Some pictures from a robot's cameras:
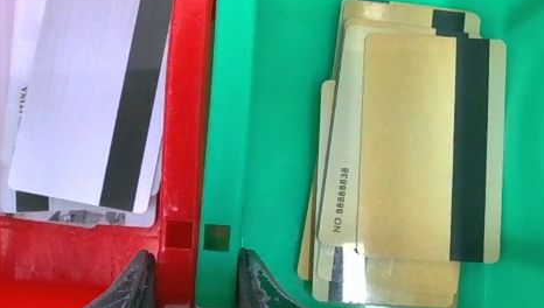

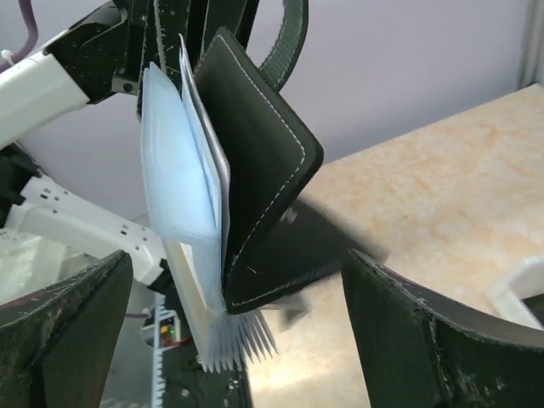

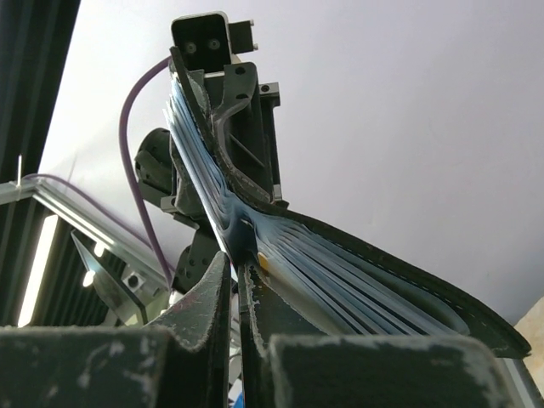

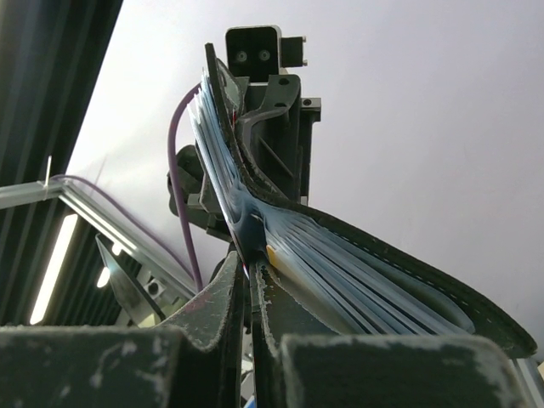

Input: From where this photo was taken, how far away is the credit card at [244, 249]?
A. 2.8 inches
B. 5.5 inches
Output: B
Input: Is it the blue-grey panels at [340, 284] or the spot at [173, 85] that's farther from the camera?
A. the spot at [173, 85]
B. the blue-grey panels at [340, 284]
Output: A
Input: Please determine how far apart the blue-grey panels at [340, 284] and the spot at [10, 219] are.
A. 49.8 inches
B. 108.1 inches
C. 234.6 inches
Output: B
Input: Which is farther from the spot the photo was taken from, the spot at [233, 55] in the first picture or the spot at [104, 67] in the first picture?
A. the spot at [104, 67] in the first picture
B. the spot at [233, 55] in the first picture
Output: A
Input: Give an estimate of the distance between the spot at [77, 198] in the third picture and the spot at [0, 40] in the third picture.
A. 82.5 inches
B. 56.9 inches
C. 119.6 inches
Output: B
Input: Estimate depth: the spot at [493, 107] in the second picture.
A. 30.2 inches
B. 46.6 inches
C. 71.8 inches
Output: A
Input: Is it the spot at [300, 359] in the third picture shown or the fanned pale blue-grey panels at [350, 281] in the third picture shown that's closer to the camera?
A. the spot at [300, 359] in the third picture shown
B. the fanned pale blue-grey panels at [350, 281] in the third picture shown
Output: A
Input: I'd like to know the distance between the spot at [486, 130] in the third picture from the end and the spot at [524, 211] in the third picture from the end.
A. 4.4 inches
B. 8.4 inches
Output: B
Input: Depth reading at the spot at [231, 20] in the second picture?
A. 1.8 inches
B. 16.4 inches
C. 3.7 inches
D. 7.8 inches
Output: D
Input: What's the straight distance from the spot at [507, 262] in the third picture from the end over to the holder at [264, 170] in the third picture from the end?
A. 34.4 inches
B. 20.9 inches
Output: B
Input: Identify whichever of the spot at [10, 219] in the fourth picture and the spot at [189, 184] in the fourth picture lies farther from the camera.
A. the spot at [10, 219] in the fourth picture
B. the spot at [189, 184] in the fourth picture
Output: A
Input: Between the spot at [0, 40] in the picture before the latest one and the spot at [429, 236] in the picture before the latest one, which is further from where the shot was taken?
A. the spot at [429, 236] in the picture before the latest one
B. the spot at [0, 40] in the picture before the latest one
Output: B
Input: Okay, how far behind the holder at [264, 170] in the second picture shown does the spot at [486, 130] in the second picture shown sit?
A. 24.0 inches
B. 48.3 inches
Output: A
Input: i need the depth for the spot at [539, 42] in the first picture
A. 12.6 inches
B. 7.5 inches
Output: B
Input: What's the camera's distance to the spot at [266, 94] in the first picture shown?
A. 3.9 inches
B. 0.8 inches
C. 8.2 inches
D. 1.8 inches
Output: C
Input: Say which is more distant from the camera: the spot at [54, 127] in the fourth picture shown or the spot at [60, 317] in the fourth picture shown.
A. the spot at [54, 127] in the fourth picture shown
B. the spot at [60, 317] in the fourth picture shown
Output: B
